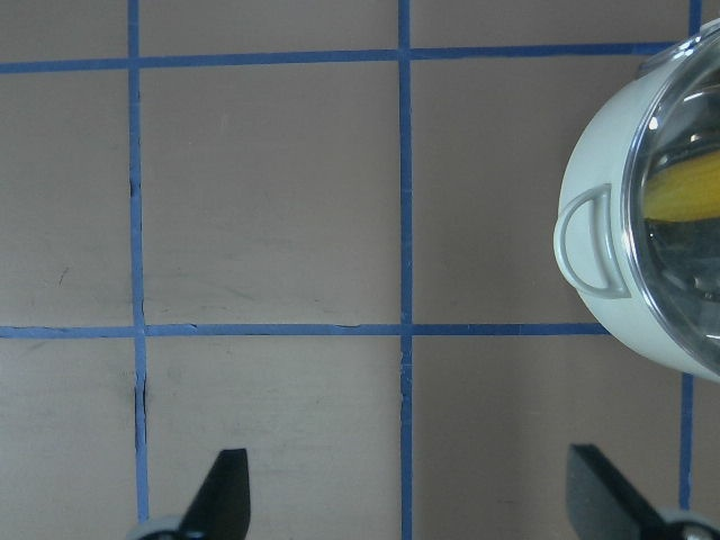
Sideways distance, fingertips to the corn at pixel column 683, row 191 (centimeters)? Answer: 20.7cm right.
wrist view, fingers at the corn at pixel column 683, row 191, up or down? Answer: Up.
What is the projected distance from the fingertips to the corn at pixel column 683, row 191 along the approach direction (centimeters)? Answer: 20.4cm.
